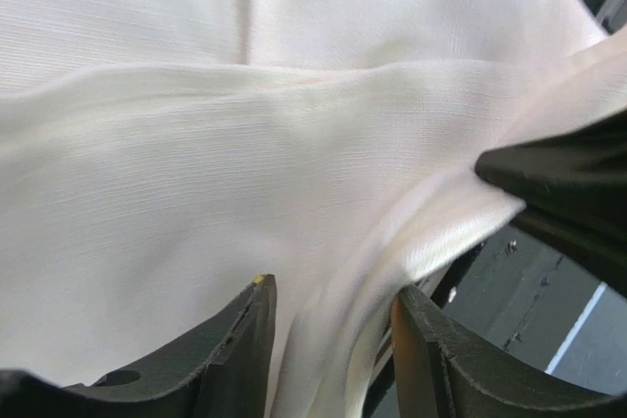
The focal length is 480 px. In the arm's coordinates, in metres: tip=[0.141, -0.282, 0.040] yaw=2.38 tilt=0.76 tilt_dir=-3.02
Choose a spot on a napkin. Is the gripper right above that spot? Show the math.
Napkin: at (135, 182)
Spot straight below the gripper: (334, 291)
Error right in the picture ≈ -0.050 m
Error up in the picture ≈ 0.034 m
Picture right, in the arm's axes = (cos(yaw), sin(yaw)) = (cos(2.38), sin(2.38)) = (-0.724, 0.690)
Picture up, in the arm's axes = (-sin(yaw), cos(yaw)) = (-0.690, -0.724)
Move = error right · picture right + error up · picture up = -0.050 · (-0.724, 0.690) + 0.034 · (-0.690, -0.724) = (0.013, -0.059) m
Goal = tip + move = (0.141, -0.282) + (0.013, -0.059) = (0.154, -0.341) m
Length of the move = √(0.013² + (-0.059)²) = 0.060 m
Lined up (within 0.02 m)? 0.060 ≥ 0.02, so no
